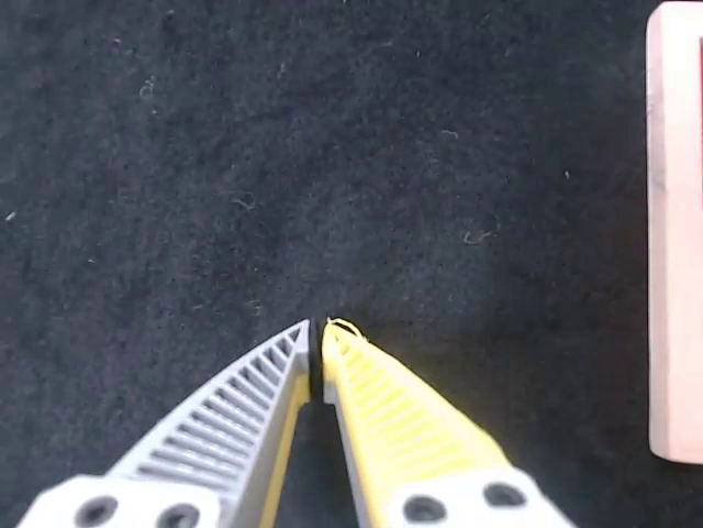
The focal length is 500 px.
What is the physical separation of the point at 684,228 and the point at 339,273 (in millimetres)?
92

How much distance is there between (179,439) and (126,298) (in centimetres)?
7.0

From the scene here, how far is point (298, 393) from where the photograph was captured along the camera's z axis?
11.5 centimetres

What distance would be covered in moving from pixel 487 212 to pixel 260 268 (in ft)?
0.217

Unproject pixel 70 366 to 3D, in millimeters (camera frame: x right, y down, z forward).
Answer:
(-76, 31, 142)

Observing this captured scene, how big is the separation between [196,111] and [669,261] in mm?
139

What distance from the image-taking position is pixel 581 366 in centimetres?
13.5

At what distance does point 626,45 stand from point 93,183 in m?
0.161

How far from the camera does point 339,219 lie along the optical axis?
0.144 metres

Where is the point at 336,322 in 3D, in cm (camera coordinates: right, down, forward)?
(-0.1, 1.8, 13.9)

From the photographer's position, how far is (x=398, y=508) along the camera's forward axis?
70 millimetres

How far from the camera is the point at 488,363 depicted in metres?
0.136

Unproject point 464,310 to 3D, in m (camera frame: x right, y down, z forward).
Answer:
(0.034, 0.015, 0.138)

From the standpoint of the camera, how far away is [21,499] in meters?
0.139

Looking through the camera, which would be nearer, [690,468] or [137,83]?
[690,468]

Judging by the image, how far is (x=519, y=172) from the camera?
5.60 inches

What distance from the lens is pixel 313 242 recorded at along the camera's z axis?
143 millimetres

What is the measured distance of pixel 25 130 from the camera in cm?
15.2

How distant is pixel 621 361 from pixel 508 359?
3.0 cm
